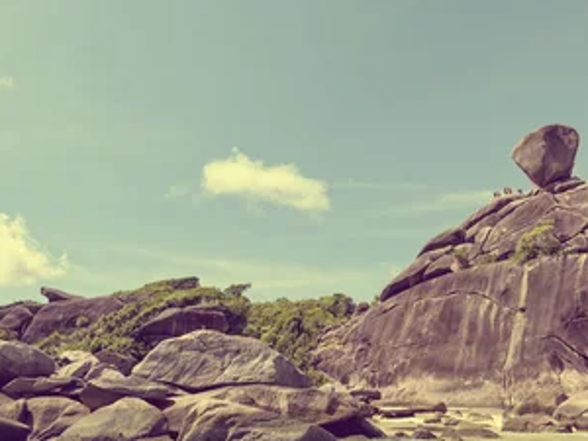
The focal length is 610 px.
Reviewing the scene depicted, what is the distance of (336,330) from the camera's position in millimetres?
40841

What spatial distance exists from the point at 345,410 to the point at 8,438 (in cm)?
983

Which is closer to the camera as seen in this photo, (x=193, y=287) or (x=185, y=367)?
(x=185, y=367)

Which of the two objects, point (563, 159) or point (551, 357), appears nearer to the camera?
point (551, 357)

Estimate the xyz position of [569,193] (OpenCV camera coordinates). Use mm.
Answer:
(16415, -1700, 36621)

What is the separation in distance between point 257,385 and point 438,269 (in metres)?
18.1

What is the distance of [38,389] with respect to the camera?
21.3 metres

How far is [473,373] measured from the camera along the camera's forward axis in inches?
1159

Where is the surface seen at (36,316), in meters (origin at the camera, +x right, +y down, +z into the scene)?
(-20.10, 7.35, 49.03)

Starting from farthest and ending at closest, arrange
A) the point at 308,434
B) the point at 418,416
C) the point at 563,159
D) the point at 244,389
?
the point at 563,159 > the point at 418,416 > the point at 244,389 > the point at 308,434

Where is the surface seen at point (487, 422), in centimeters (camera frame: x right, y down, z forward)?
(716, 739, 2369)

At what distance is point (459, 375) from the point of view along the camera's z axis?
2986 centimetres

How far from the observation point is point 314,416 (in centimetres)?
1900

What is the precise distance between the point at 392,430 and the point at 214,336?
7.10 m

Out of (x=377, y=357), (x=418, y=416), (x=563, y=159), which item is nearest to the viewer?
(x=418, y=416)

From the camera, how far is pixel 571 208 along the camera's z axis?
34590mm

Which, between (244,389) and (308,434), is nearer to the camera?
(308,434)

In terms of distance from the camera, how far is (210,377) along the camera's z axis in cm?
2156

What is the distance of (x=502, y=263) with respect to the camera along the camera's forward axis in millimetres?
32122

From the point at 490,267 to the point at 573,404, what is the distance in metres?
11.8

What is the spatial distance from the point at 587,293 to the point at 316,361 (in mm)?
16774

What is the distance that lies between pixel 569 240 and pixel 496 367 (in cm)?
830

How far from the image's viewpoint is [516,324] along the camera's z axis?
29214 millimetres
